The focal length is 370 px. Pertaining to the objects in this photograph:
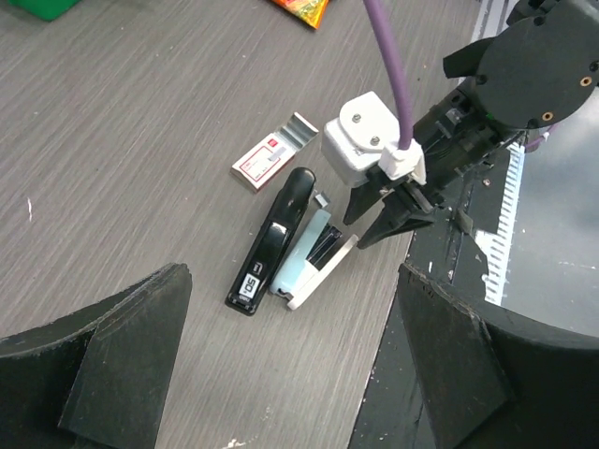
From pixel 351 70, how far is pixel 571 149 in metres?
0.37

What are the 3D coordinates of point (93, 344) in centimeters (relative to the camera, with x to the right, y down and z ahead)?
(-4.4, 2.5, 7.8)

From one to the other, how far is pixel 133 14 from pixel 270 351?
0.45 meters

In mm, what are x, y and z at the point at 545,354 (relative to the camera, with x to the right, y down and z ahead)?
(41, 22, 62)

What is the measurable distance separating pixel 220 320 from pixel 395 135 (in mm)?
239

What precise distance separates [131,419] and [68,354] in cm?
3.7

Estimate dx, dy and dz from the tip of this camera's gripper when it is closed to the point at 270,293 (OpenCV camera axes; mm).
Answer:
(-28, 50, 226)

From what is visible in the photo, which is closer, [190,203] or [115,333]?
[115,333]

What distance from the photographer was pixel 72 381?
0.07 meters

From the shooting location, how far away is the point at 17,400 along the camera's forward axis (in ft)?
0.19

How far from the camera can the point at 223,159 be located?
1.375 feet

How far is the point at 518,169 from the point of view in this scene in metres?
0.52

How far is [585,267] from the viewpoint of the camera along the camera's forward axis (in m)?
0.48

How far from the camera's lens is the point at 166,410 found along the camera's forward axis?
0.32m

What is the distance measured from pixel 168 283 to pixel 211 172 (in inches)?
11.91

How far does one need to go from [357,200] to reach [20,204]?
1.066ft

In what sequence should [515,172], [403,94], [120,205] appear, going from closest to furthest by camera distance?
[403,94]
[120,205]
[515,172]

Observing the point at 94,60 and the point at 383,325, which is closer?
the point at 383,325

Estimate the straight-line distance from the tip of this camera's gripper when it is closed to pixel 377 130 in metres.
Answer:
0.12

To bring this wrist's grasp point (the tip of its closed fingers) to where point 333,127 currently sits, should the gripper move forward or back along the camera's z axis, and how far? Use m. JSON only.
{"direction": "forward", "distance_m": 0.079}

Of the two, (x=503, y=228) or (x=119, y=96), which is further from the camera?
(x=503, y=228)

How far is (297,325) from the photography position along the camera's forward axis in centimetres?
37.0

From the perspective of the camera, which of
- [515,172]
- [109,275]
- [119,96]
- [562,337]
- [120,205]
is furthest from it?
[515,172]

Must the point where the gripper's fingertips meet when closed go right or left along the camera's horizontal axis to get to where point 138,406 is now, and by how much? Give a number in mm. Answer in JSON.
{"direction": "left", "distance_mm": 41}

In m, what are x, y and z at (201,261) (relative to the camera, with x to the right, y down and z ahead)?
(-0.100, 0.035, 0.371)

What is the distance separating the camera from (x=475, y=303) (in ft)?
0.32

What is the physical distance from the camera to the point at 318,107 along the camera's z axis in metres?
0.48
